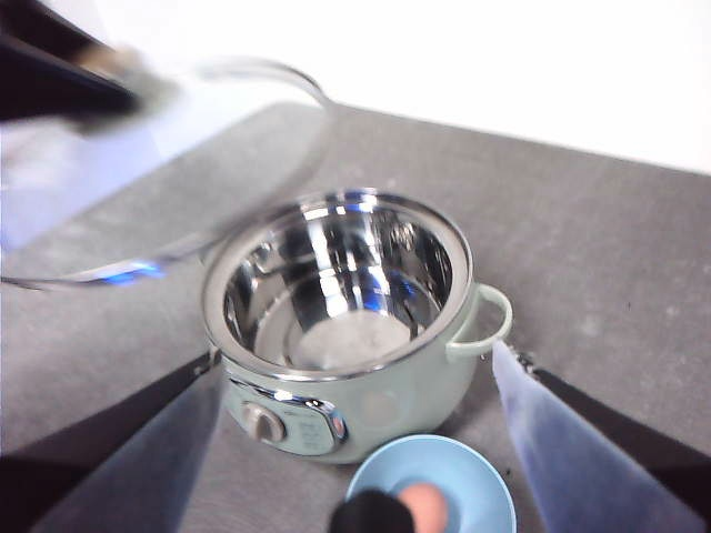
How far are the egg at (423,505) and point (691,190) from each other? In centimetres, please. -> About 56.1 cm apart.
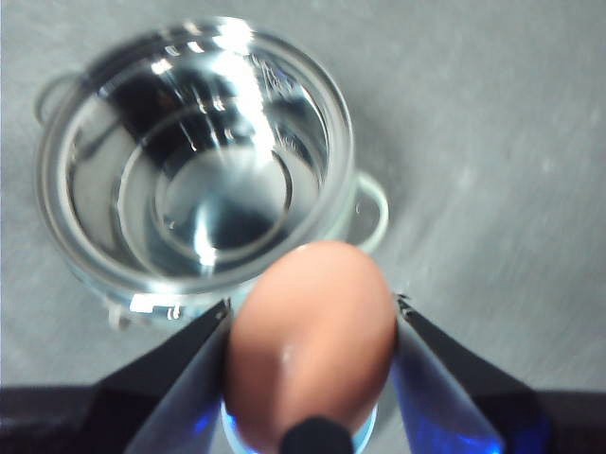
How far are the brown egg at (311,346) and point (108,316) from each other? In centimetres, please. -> About 37.8 cm apart.
